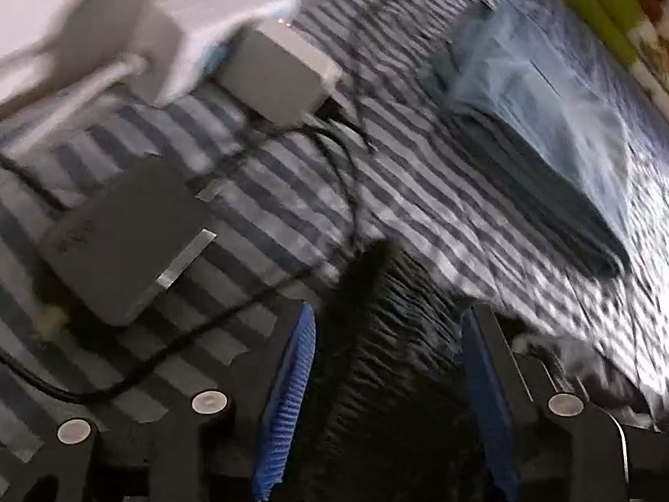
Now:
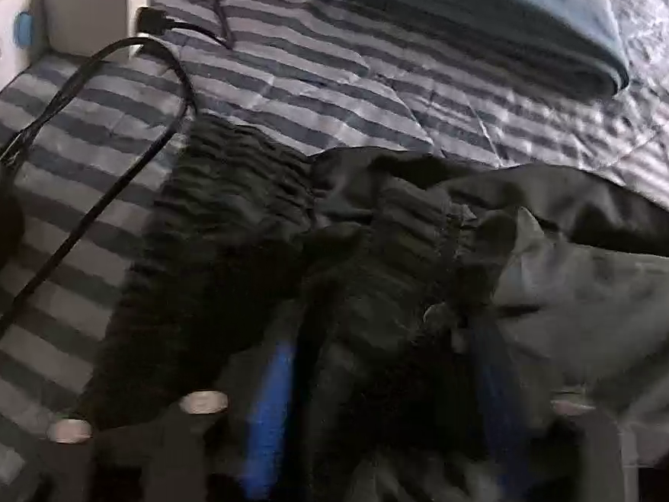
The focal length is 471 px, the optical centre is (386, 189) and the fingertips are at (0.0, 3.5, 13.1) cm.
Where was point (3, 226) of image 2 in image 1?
[187, 265]
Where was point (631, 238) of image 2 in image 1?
[610, 399]
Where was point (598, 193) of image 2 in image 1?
[597, 363]
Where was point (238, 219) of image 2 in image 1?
[424, 336]
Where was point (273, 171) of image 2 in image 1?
[435, 302]
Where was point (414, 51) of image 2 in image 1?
[492, 205]
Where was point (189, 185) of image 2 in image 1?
[393, 301]
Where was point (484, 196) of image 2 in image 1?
[546, 355]
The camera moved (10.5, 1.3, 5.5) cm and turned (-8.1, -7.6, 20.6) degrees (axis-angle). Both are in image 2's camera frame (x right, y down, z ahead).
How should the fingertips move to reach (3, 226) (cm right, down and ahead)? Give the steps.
In image 1: (187, 265)
Lens distortion: too large to triangulate
Estimated depth ≈ 13.9 cm
Right of the camera ≈ -15.1 cm
Down from the camera ≈ 1.5 cm
From the fingertips = (right, down, depth) − fingertips = (-15.1, 1.5, 13.9) − (0.0, 3.5, 13.1) = (-15.1, -2.0, 0.8) cm
Between the fingers? no
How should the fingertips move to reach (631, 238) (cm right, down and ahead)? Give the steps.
In image 1: (610, 399)
Lens distortion: too large to triangulate
Estimated depth ≈ 19.7 cm
Right of the camera ≈ 11.4 cm
Down from the camera ≈ 2.3 cm
From the fingertips = (right, down, depth) − fingertips = (11.4, 2.3, 19.7) − (0.0, 3.5, 13.1) = (11.4, -1.2, 6.6) cm
Between the fingers? no
